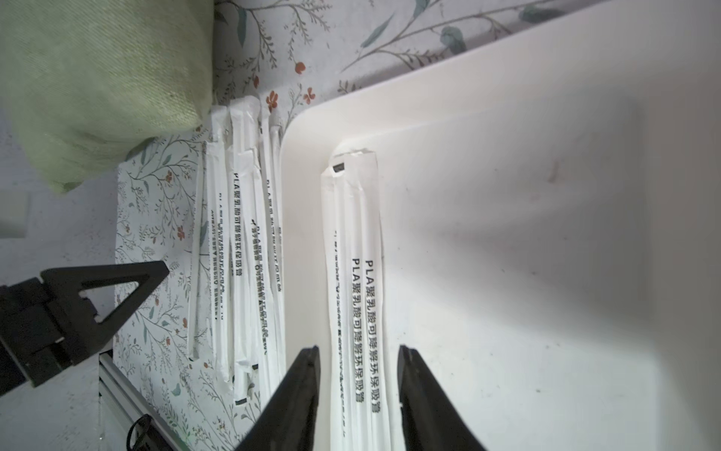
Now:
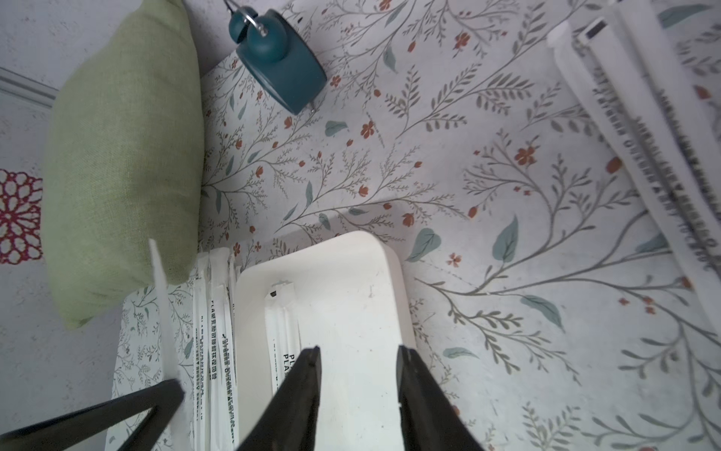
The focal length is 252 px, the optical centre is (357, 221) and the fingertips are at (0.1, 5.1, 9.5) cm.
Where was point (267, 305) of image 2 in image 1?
[325, 184]
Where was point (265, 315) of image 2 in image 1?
[321, 198]
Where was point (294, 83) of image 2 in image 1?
out of view
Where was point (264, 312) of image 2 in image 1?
[320, 195]
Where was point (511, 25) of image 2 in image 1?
out of view
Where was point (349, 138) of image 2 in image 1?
out of view
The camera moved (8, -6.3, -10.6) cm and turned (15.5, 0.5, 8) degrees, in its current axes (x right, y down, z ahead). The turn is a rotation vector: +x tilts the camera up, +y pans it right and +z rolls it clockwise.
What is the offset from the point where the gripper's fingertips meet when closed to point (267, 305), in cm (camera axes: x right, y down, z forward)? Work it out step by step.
Same point in image 1: (325, 184)
Lens distortion: small
Corrected for the turn = (325, 184) rotated by (-15.5, -0.5, -8) degrees = (323, 257)
Shift in x = 323 − 267 = 56 px
Pixels from centre = 323 − 357 = -34 px
Depth = (focal length × move right − pixels from centre × move ahead) / shift = (252 × 8 − (-34) × (-10.6)) / 56 = (2016 − 360.4) / 56 = 1655.6 / 56 = 29.6 cm
Right of the camera ≈ -10.6 cm
Down from the camera ≈ 9.2 cm
From the fingertips = (right, down, depth) − fingertips = (-10.6, 9.2, 29.6) − (0.1, 5.1, 9.5) = (-10.7, 4.1, 20.1) cm
Between the fingers? no
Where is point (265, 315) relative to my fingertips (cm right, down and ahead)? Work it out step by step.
Same point in image 1: (321, 198)
Lens distortion: small
Corrected for the turn = (321, 198) rotated by (-15.5, -0.5, -8) degrees = (320, 272)
Shift in x = 320 − 265 = 55 px
Pixels from centre = 320 − 357 = -37 px
Depth = (focal length × move right − pixels from centre × move ahead) / shift = (252 × 8 − (-37) × (-10.6)) / 55 = (2016 − 392.2) / 55 = 1623.8 / 55 = 29.5 cm
Right of the camera ≈ -10.8 cm
Down from the camera ≈ 10.3 cm
From the fingertips = (right, down, depth) − fingertips = (-10.8, 10.3, 29.5) − (0.1, 5.1, 9.5) = (-10.9, 5.2, 20.0) cm
Between the fingers? no
